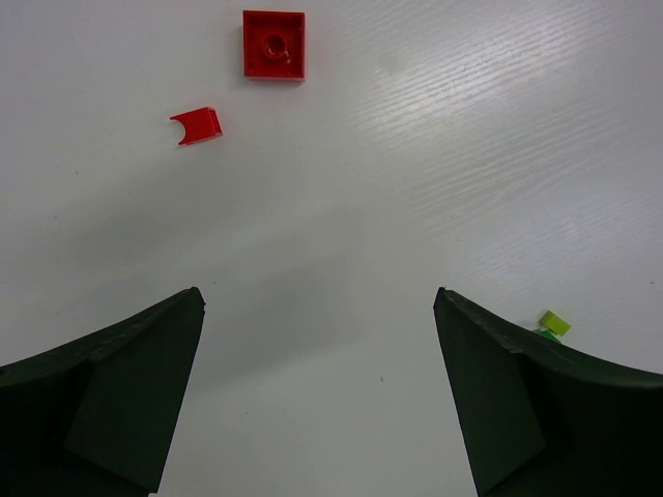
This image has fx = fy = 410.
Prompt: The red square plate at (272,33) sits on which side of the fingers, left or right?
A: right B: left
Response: B

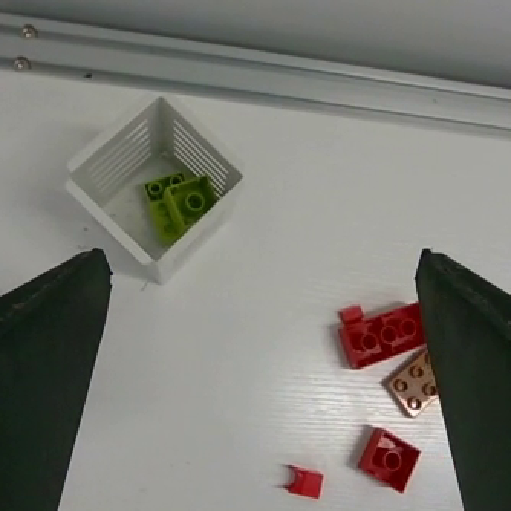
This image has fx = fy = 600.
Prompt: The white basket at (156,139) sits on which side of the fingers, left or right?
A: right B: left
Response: B

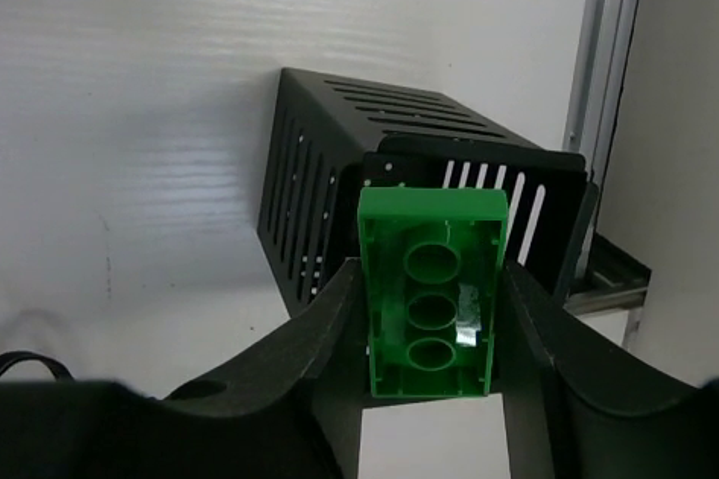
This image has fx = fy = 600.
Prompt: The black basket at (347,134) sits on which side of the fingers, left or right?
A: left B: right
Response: A

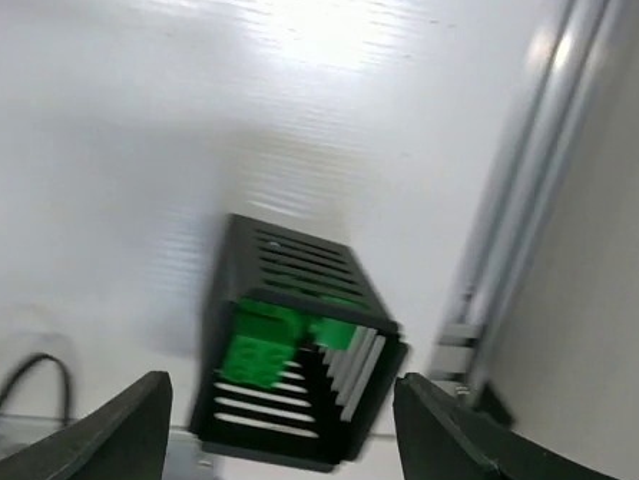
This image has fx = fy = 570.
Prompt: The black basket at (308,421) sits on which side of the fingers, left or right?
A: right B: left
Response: A

